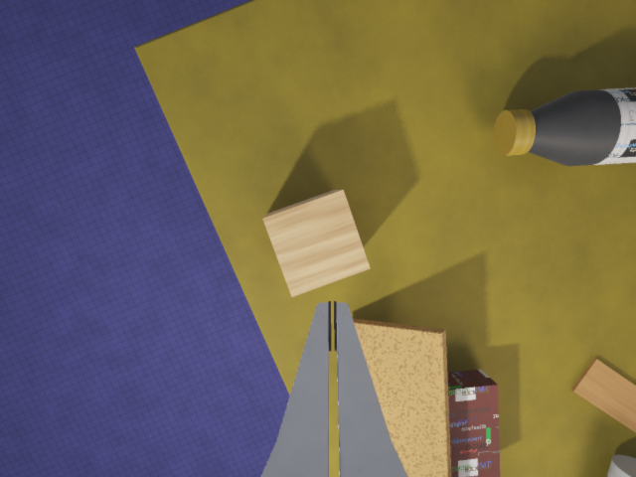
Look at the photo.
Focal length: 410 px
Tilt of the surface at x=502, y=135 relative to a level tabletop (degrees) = 90
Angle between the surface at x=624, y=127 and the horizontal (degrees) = 8
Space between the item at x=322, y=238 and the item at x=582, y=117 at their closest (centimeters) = 11.6
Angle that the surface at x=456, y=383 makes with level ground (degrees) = 90
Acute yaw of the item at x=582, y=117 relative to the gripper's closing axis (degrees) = 3
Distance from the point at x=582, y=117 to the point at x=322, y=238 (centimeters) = 18.2
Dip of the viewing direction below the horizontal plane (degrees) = 82
